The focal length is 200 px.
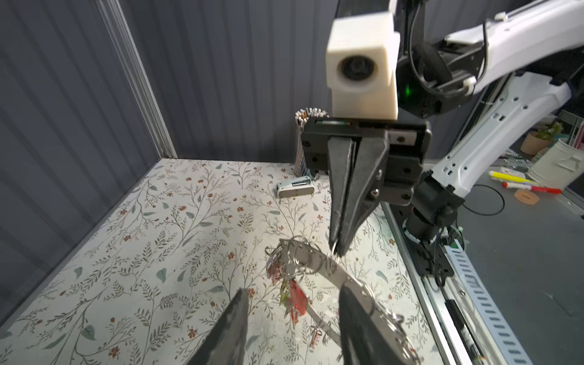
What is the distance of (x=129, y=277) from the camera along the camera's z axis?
40.3 cm

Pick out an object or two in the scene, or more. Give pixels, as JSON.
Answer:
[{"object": "flat grey plate", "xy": [328, 268]}]

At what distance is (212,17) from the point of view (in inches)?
20.28

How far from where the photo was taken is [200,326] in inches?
13.56

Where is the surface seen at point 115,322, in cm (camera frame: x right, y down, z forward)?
(-29.9, 22.1, 34.6)

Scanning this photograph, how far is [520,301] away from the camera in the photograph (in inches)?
15.03

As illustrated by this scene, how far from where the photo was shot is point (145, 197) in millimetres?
567

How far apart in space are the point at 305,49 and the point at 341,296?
23.20 inches

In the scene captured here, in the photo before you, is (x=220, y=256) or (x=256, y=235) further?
(x=256, y=235)

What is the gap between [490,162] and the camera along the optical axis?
359 mm

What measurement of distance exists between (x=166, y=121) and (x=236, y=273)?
558mm

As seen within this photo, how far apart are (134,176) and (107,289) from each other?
1.129ft

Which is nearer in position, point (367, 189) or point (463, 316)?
point (367, 189)

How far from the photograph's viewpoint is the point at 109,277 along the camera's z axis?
0.402 m

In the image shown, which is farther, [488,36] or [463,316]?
[463,316]

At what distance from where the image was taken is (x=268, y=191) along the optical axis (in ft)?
1.950

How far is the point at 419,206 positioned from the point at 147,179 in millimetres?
727

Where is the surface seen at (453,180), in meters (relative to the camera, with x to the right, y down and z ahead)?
(0.296, -0.003, 0.376)
